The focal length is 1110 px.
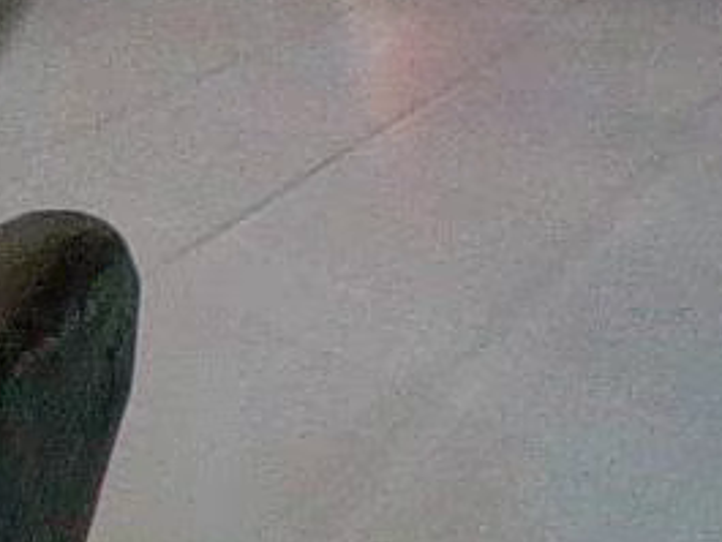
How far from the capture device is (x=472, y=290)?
33.2 cm

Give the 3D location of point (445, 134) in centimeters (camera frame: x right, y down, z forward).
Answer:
(3.4, -5.4, 44.0)

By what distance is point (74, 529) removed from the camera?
8.9cm

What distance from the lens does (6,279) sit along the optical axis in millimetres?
88

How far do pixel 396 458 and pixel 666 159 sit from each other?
198 millimetres

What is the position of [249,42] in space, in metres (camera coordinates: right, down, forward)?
(-0.055, -0.115, 0.560)

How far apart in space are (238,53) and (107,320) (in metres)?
0.465

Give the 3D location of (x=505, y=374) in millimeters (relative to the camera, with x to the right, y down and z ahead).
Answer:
(39, 27, 293)

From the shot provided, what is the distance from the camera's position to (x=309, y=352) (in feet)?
1.004

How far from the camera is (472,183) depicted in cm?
39.9

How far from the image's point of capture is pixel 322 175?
0.410 m

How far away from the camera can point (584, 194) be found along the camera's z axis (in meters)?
0.386

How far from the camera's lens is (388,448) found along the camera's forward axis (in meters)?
0.268

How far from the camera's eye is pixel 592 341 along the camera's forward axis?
305mm

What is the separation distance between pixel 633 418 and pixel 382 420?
62 mm

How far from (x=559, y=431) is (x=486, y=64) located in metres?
0.278

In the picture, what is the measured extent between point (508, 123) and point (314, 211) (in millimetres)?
107

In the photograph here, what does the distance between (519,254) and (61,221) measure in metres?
0.261
